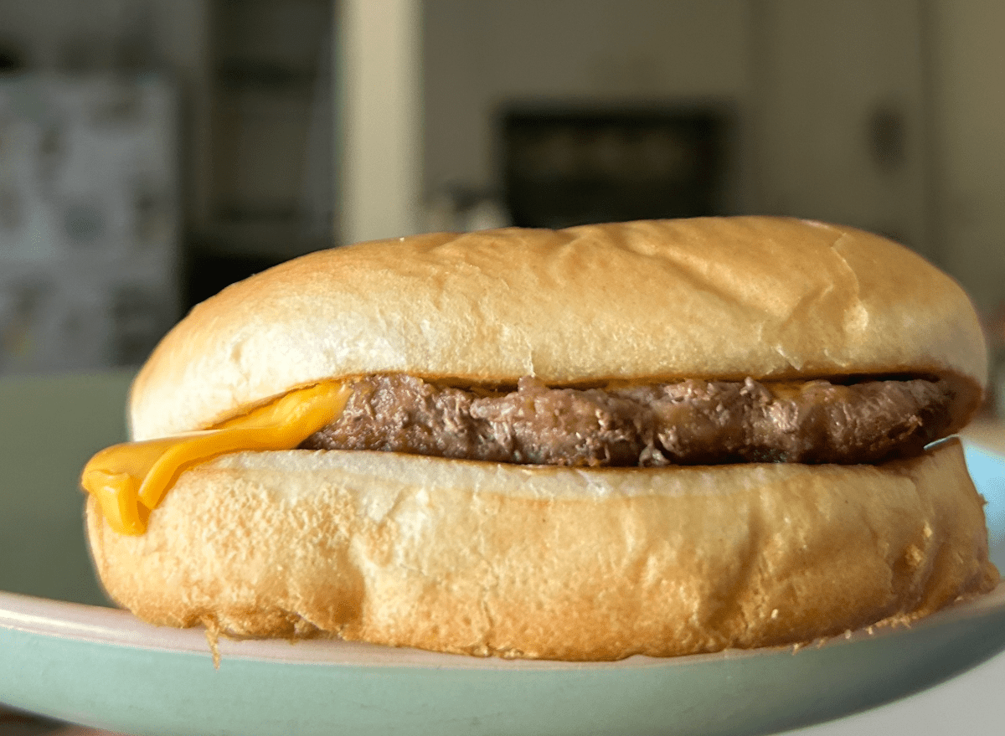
depth of the spot at pixel <786, 295> = 16 cm
range to the grilled meat patty @ <647, 420> = 16 cm
the top bun @ <569, 314> distance from lens = 15 cm
viewer distance to the melted cheese slice = 15 cm
distance the top bun @ <569, 314> to the spot at pixel <786, 295> = 3 cm
the hamburger bun @ <559, 520> z distance from camera = 15 cm
the bottom bun @ <552, 553> depth value = 15 cm
